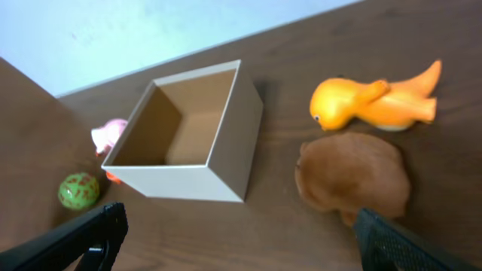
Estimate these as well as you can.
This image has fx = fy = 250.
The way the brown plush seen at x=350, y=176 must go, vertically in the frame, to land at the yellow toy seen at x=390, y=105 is up.
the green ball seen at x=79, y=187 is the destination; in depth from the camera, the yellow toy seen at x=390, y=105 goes farther
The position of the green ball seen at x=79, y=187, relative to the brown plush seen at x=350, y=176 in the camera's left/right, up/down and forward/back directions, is 384 mm left, 56 mm down and 211 mm forward.
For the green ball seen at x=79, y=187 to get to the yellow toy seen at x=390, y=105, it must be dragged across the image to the right.
